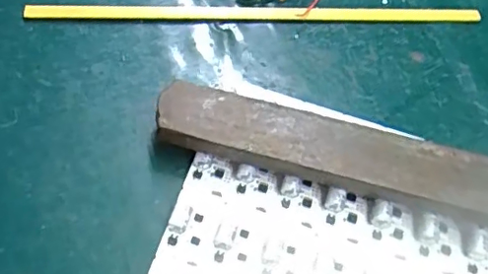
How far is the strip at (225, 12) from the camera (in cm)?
38.8
